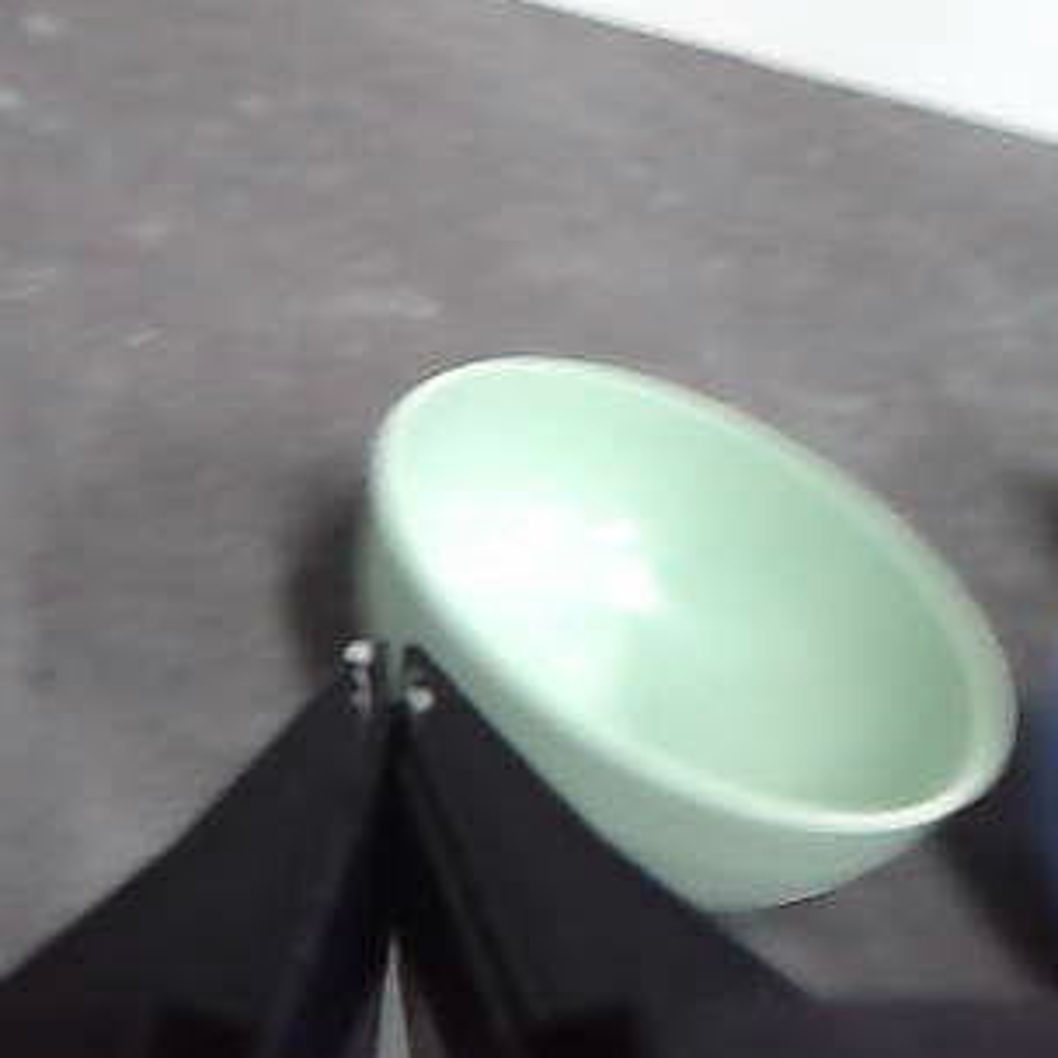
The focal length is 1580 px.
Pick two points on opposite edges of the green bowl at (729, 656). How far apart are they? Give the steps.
Actual size: about 13.0 cm
Opposite edges: (417, 387), (924, 828)
Apparent size = sqrt((924 - 417)^2 + (828 - 387)^2) = 672 px
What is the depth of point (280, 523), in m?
0.38
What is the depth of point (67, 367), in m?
0.40
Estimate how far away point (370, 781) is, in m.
0.11
